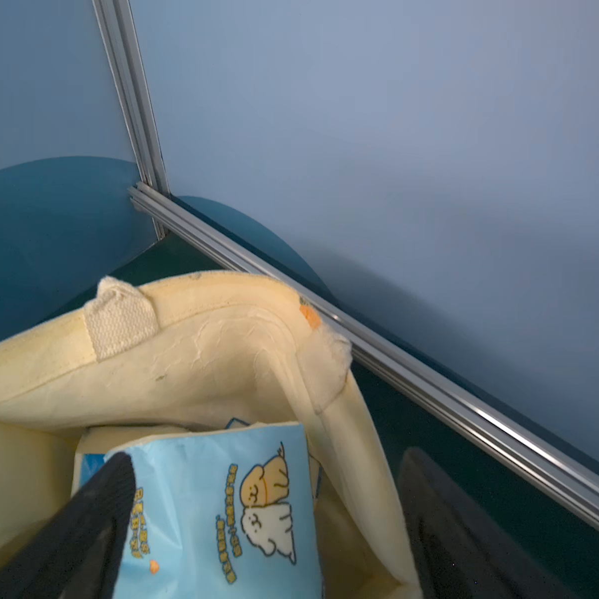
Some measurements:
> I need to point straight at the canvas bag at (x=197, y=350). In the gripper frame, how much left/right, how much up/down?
Go 47 millimetres left and 66 millimetres down.
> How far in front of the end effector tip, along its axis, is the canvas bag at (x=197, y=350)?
The canvas bag at (x=197, y=350): 146 millimetres.
